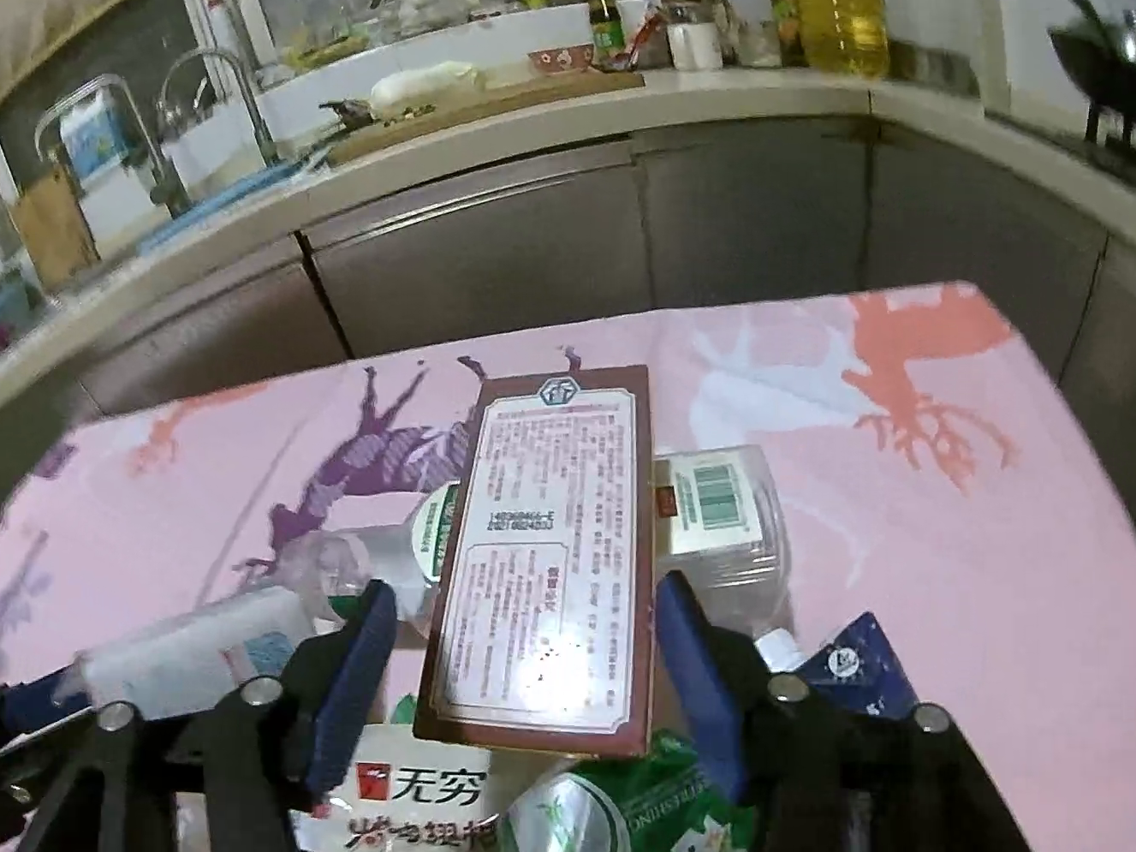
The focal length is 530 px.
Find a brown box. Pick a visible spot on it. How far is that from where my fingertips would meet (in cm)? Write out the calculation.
Where the fingertips would meet: at (528, 603), depth ≈ 12.9 cm
Brown box: at (550, 567), depth ≈ 13.3 cm
Ahead = object depth - fingertip depth = 13.3 - 12.9 = 0.4 cm
Right of the fingertips ≈ 0.6 cm
Down from the fingertips ≈ -0.9 cm
Total distance = sqrt(ahead^2 + right^2 + down^2) = sqrt(0.4^2 + 0.6^2 + (-0.9)^2) = 1.2 cm
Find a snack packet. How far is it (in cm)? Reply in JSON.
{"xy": [418, 807], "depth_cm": 14.6}
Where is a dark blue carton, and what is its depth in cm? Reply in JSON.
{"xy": [859, 661], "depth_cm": 12.1}
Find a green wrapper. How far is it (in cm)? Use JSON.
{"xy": [623, 832], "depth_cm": 10.8}
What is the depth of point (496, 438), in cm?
16.4
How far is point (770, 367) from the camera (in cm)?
28.7
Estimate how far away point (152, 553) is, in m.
0.31
